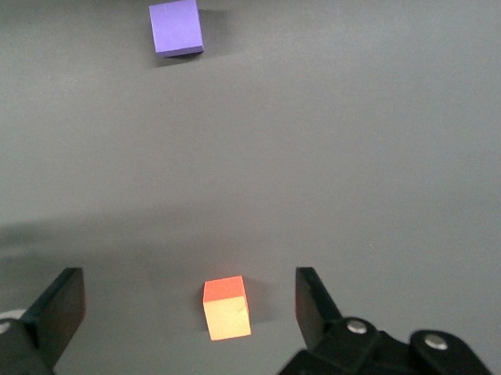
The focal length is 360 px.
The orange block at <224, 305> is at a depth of 517 mm.
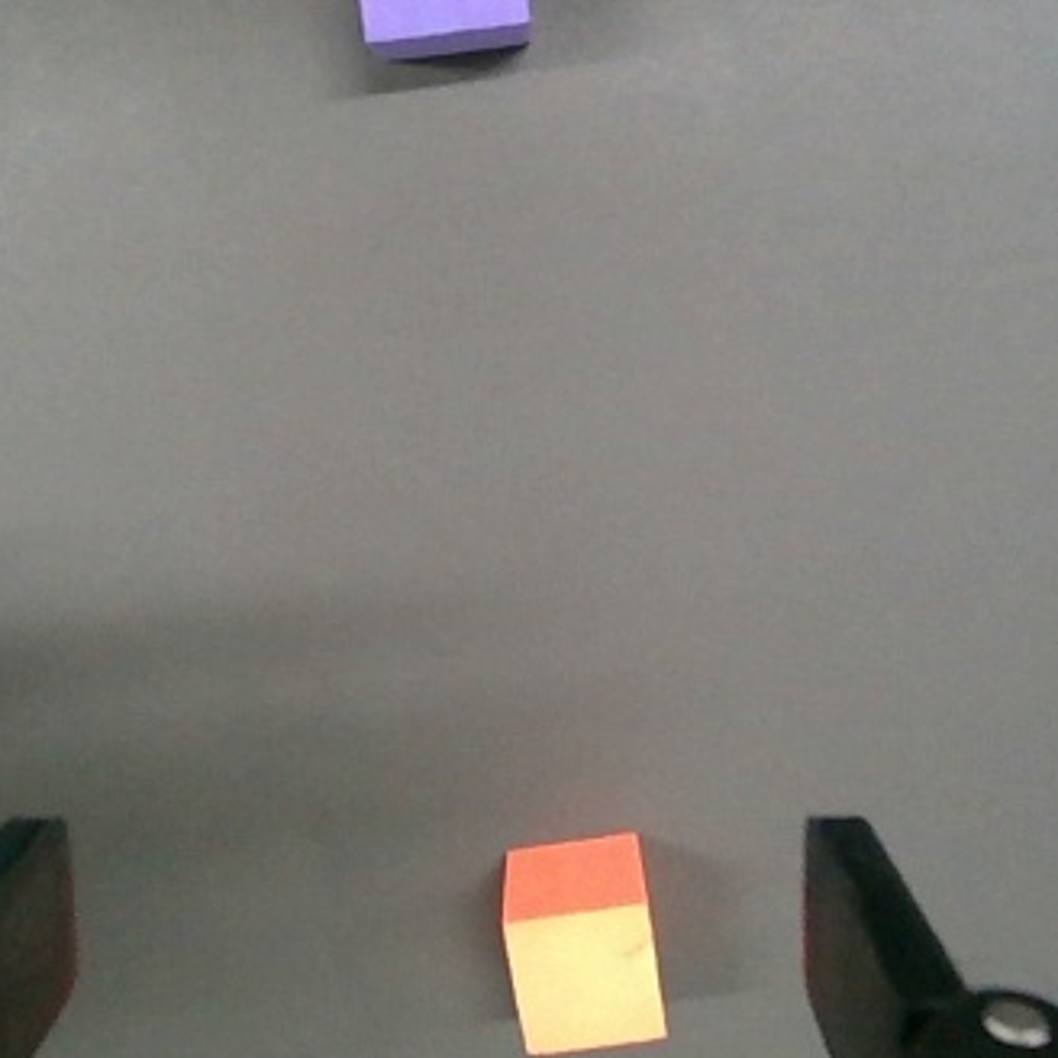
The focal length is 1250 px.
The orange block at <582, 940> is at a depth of 515 mm.
